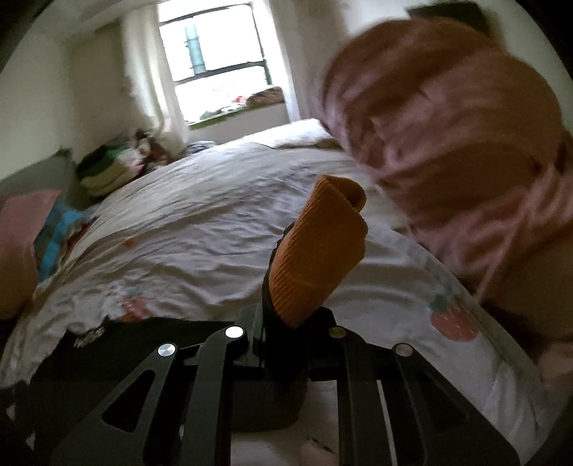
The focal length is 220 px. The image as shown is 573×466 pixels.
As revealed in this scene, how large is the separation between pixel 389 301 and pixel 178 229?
1.519ft

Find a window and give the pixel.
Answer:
[215, 57]

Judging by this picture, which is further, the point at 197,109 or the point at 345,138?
the point at 197,109

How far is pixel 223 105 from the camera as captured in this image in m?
2.48

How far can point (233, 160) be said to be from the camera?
0.96 m

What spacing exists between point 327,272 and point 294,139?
1026 mm

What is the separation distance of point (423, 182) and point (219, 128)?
2.67 metres

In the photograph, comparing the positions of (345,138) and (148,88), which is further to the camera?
(148,88)

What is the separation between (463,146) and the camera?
6.33 inches

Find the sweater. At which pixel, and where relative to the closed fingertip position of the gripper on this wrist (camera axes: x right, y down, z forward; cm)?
[125, 344], offset (-23.9, 12.6, 10.2)

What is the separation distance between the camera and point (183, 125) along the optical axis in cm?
199.8

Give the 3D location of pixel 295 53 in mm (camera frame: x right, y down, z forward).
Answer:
(127, -2230, 2018)

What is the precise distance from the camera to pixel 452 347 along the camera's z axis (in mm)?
152

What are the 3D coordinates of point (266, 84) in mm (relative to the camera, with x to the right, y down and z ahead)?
(-294, -2371, 2875)

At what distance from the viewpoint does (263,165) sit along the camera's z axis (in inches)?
29.76

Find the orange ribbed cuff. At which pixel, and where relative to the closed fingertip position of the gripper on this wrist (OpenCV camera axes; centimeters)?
(318, 247), offset (0.9, -3.3, -6.1)

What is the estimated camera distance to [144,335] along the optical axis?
0.24 metres

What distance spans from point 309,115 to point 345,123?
2.44 metres

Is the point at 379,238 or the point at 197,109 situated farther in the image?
the point at 197,109

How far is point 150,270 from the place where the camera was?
1.251ft
